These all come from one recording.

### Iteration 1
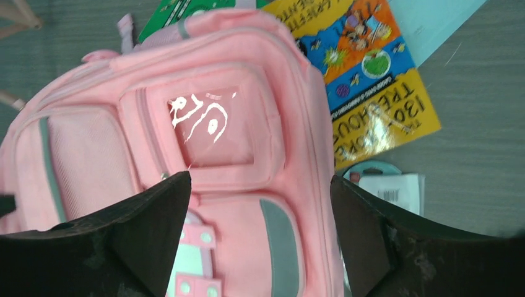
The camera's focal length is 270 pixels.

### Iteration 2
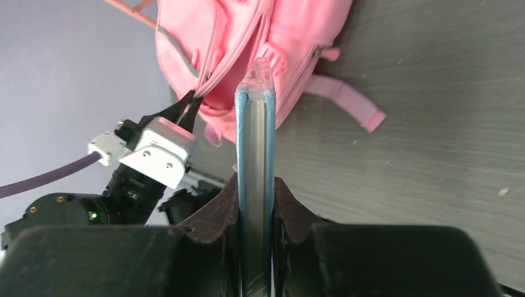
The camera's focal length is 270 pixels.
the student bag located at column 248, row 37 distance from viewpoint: 306mm.
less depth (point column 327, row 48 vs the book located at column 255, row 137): The book located at column 255, row 137.
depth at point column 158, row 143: 216mm.
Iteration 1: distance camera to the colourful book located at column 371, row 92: 285mm.
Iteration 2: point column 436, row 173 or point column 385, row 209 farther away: Point column 385, row 209.
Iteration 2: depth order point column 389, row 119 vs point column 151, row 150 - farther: Point column 389, row 119.
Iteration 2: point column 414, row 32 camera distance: 283mm.
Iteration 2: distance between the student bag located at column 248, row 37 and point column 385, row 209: 274mm.
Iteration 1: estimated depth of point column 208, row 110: 235mm.
